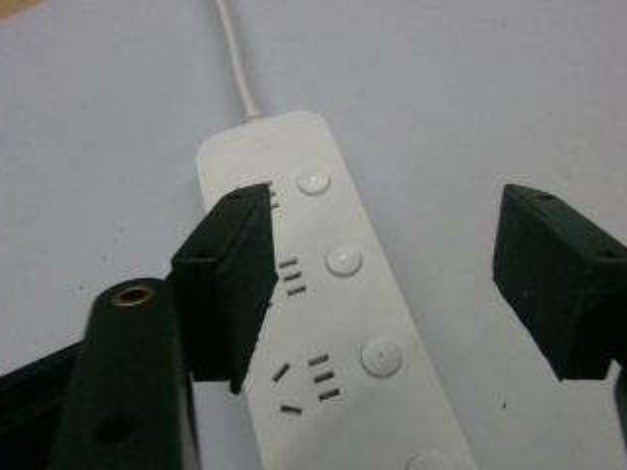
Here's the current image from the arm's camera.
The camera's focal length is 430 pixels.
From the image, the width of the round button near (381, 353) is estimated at 0.5 inches.
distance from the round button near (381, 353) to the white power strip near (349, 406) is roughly 0.8 inches
